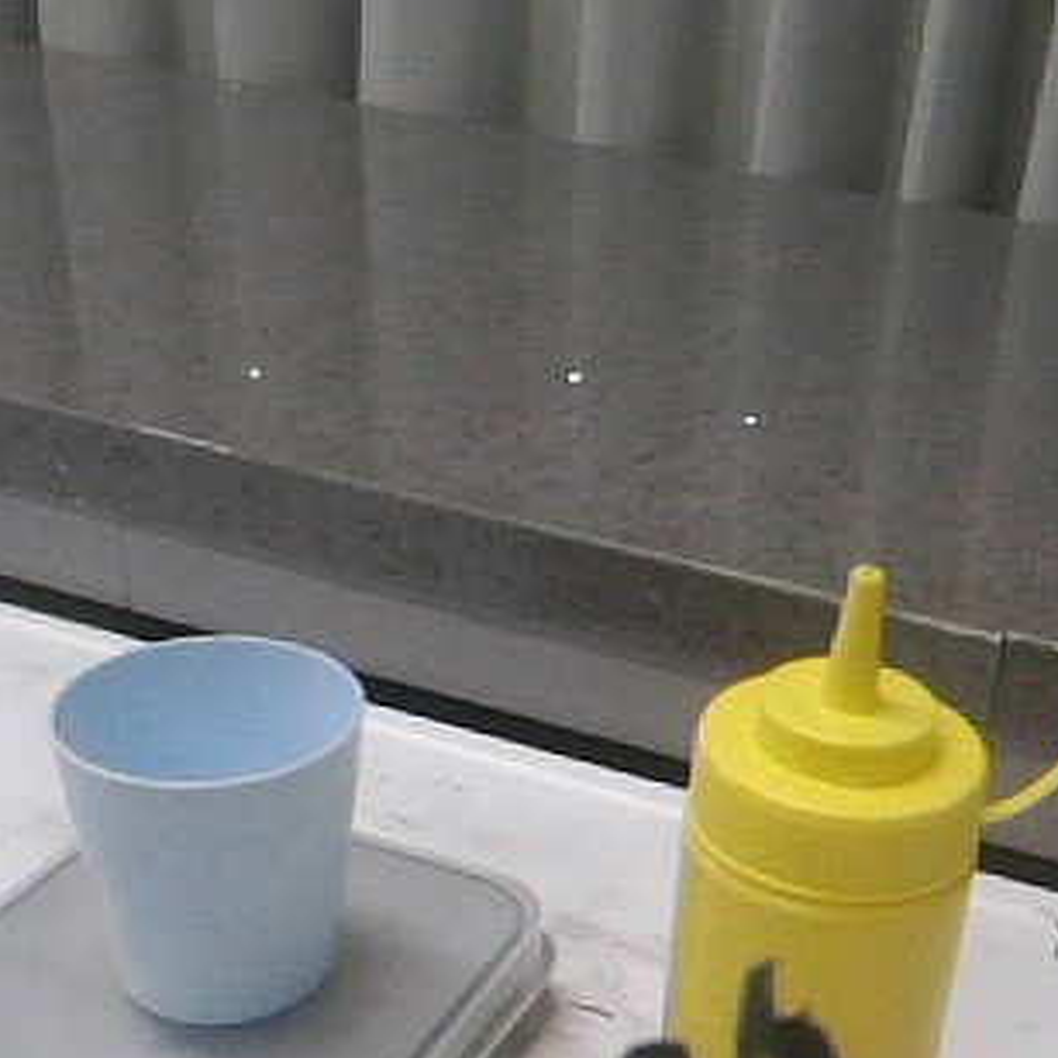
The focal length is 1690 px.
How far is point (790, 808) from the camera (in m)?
0.340
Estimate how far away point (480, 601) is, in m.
0.629
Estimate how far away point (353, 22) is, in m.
1.277
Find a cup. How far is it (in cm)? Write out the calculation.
Position in the image: (208, 749)
Endpoints: (208, 639), (208, 1021)
Apparent span = 1021 − 639 = 382 px
Physical span ≈ 10.0 cm
Distance from the camera = focal length × physical span ÷ apparent span = 1690 × 10.0 ÷ 382 = 44.2 cm
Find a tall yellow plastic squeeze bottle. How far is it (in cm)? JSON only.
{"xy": [835, 794], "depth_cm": 34.5}
